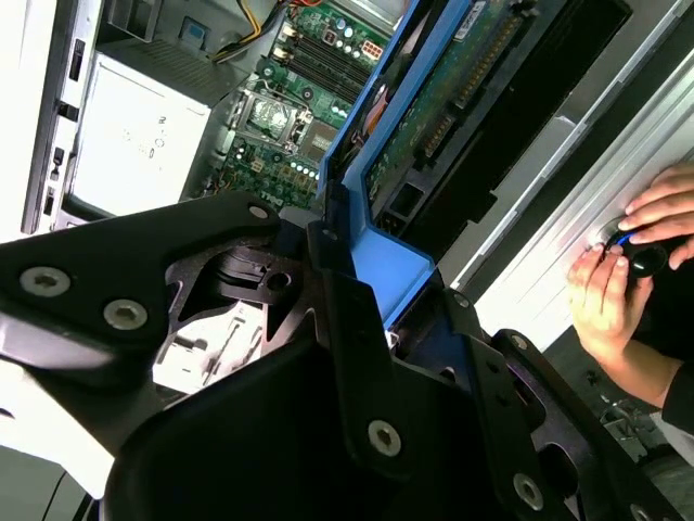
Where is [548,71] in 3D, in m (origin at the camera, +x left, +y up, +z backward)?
(-0.053, 0.049, -0.111)

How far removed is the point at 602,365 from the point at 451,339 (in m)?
0.596

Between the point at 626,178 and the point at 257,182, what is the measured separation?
0.424 meters

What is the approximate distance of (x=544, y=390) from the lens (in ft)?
0.354

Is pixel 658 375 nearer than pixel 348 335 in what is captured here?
No

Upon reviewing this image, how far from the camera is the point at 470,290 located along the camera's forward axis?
36.2cm

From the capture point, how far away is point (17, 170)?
1.008 feet

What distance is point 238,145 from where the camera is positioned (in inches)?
17.83

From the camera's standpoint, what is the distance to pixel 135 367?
6.5cm

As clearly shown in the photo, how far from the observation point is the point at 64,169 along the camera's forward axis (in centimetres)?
31.2

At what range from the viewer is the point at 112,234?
0.079 meters

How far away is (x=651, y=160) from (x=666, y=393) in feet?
1.062

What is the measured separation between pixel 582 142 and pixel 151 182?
318mm

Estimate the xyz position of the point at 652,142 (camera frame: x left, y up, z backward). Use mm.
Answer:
(-341, 128, -471)

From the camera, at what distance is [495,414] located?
8.3cm

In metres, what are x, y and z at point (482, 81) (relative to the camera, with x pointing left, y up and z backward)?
(-0.037, 0.048, -0.116)

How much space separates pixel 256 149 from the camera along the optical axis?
0.456 metres

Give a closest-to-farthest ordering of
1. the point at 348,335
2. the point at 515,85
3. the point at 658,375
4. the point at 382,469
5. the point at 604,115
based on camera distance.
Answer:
the point at 382,469
the point at 348,335
the point at 515,85
the point at 604,115
the point at 658,375

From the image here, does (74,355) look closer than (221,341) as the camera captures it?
Yes

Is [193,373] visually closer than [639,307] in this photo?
No

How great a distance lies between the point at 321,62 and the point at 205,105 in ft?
0.513

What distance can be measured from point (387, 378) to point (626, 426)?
2168 millimetres

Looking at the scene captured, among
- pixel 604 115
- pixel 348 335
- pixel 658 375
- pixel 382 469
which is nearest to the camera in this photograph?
pixel 382 469
